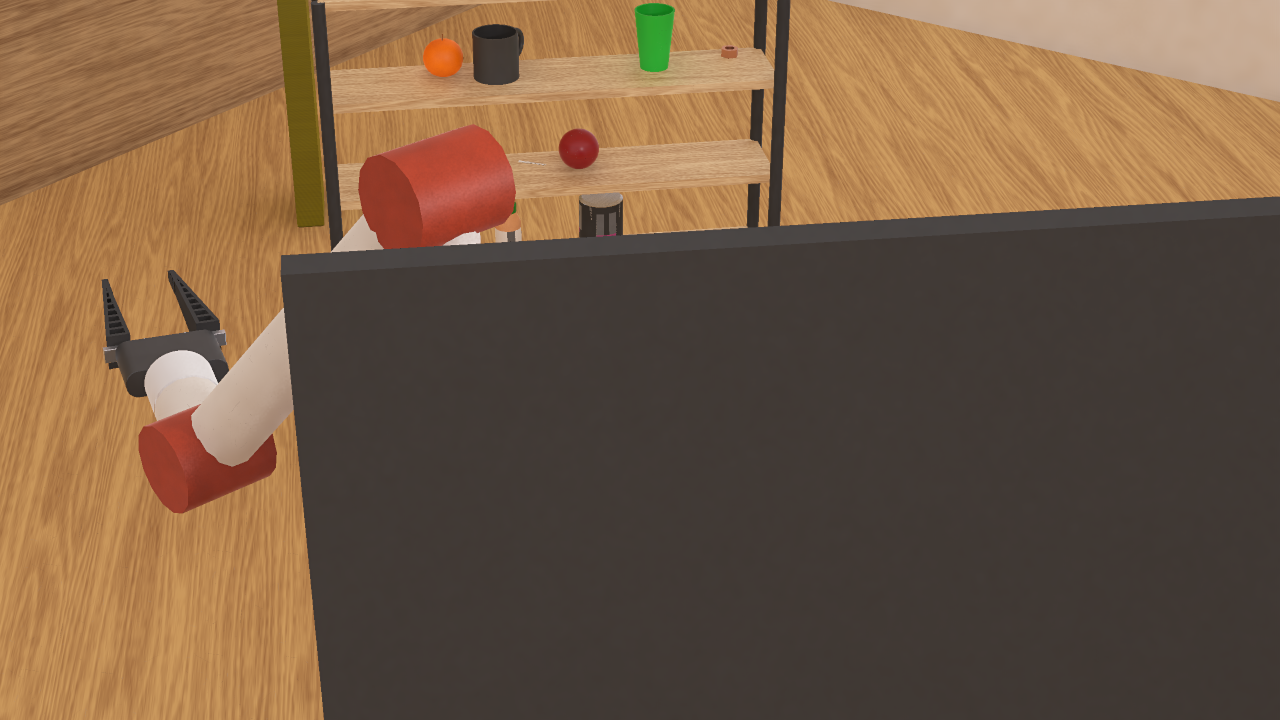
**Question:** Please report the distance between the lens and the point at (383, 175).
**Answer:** 1.30 m.

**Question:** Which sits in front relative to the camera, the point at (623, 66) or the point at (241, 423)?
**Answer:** The point at (241, 423).

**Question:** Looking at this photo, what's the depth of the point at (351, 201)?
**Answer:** 3.04 m.

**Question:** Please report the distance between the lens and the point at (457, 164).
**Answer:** 1.30 m.

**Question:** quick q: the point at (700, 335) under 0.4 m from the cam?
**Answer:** No.

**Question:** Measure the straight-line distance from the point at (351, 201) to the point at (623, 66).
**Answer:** 0.49 m.

